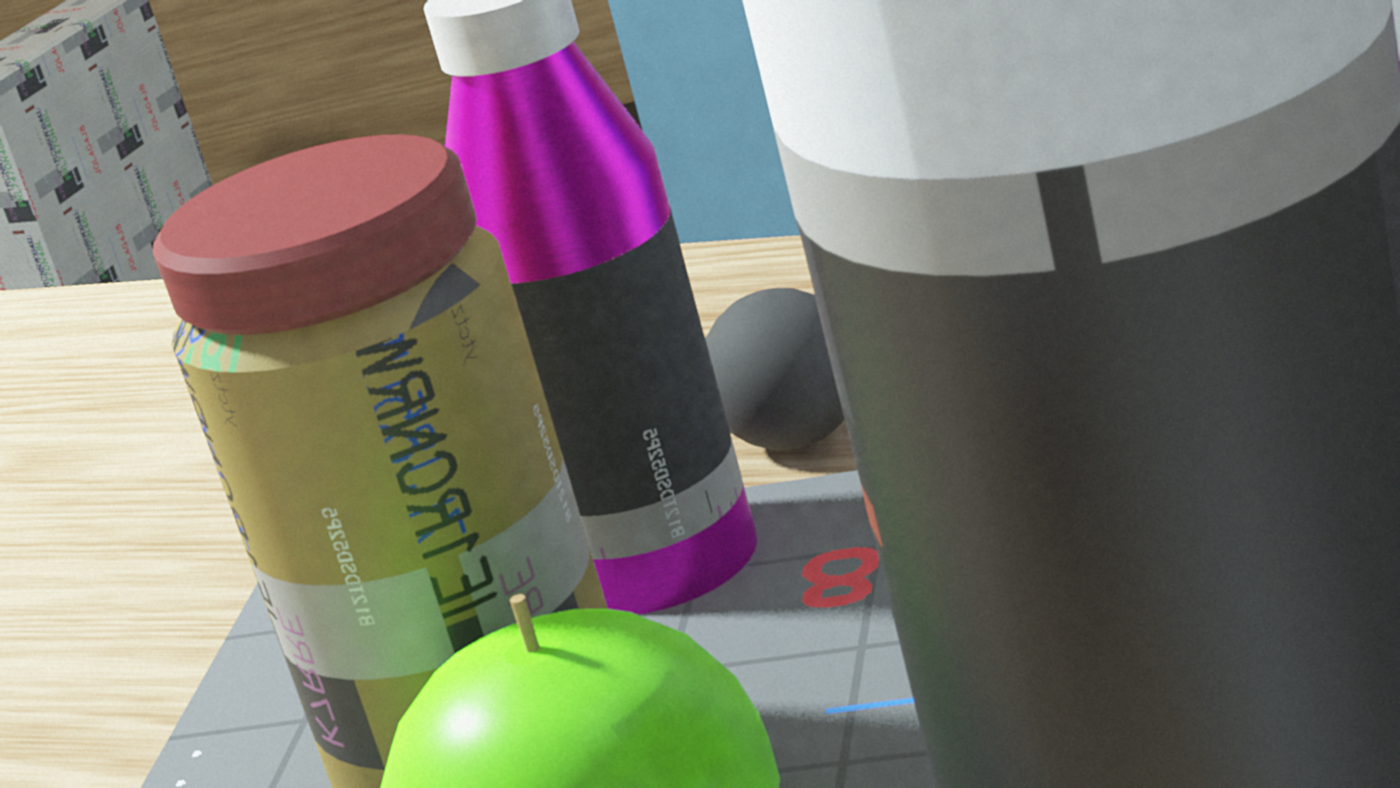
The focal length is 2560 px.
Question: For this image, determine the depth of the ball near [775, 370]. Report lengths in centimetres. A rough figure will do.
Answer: It's 61 cm away.

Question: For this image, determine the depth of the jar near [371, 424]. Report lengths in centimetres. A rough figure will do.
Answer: It's 45 cm away.

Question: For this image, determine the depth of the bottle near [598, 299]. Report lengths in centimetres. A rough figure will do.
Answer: It's 54 cm away.

